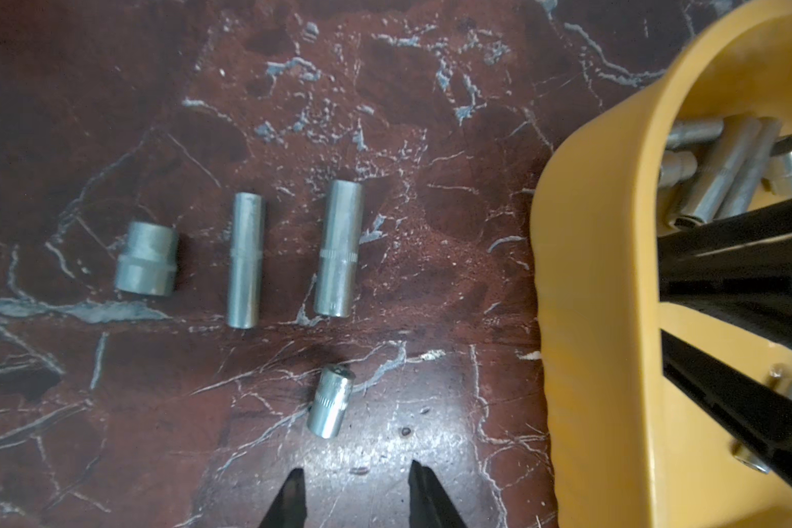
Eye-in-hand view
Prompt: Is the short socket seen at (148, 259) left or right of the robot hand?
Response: left

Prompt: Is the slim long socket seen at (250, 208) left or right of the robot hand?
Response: left

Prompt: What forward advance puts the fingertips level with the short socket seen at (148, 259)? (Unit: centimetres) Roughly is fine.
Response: 5 centimetres

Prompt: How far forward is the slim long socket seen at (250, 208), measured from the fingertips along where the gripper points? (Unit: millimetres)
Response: 62 millimetres

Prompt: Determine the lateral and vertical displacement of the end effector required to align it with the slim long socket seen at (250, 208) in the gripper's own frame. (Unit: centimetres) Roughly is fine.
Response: left 4 centimetres, up 6 centimetres

